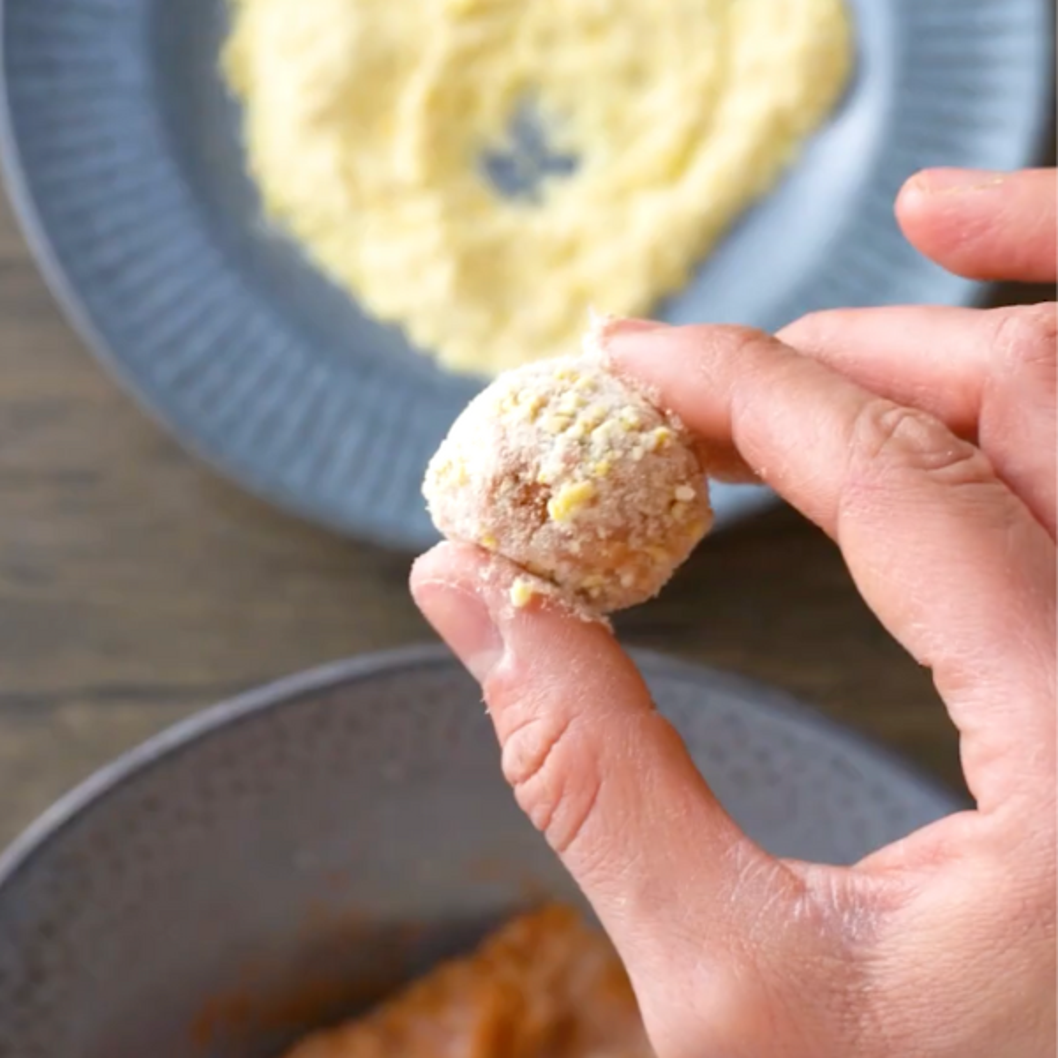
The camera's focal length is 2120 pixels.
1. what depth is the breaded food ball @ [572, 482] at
Around 9.1 in.
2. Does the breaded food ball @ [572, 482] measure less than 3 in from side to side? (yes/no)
Yes.
